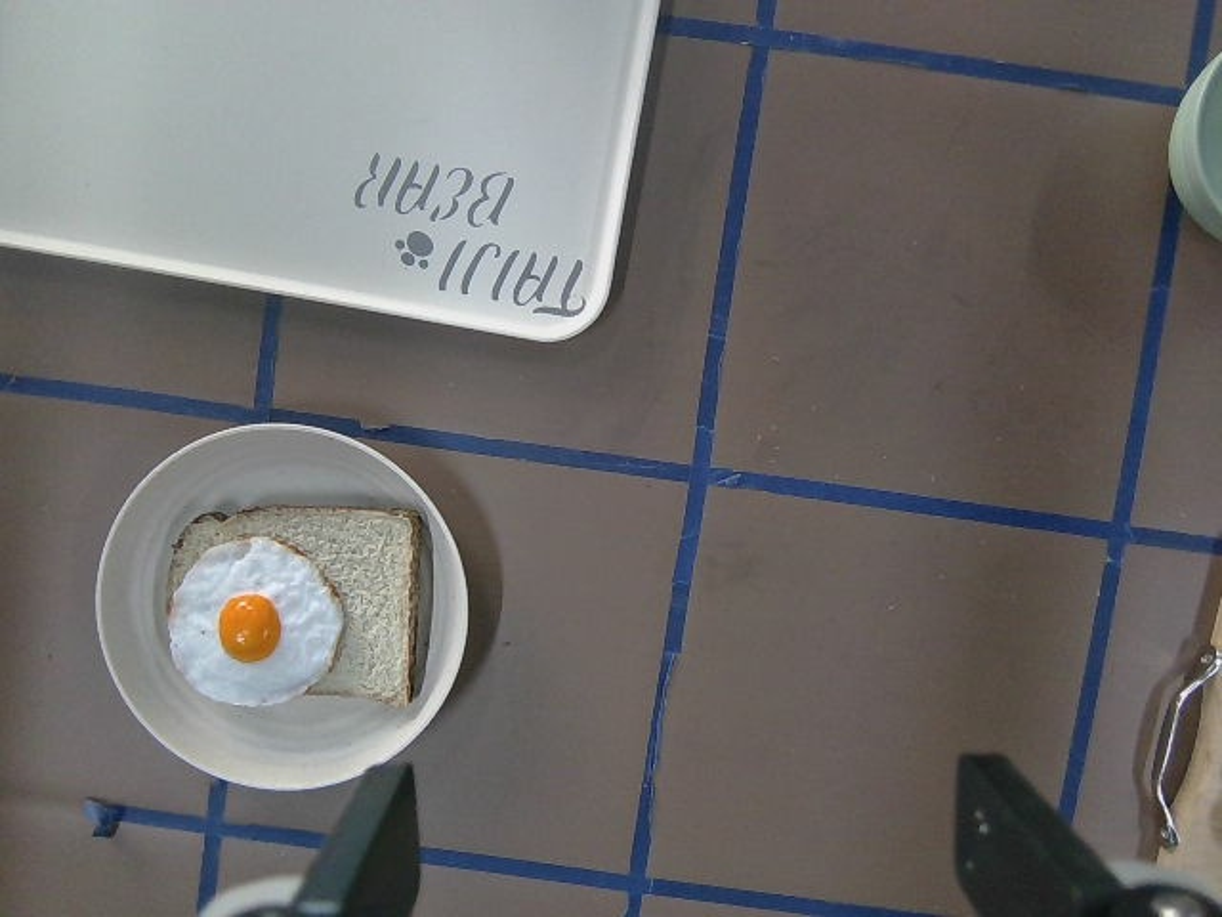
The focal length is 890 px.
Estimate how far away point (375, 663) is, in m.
0.478
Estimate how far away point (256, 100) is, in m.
0.476
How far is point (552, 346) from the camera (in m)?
0.485
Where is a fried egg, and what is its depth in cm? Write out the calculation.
Pixel: (256, 616)
Endpoints: (192, 685), (313, 563)
Size in the image = √((313 − 192)² + (685 − 563)²) = 172 px
True size ≈ 9.4 cm
Depth = focal length × true size ÷ size in the image = 890 × 9.4 ÷ 172 = 48.6 cm
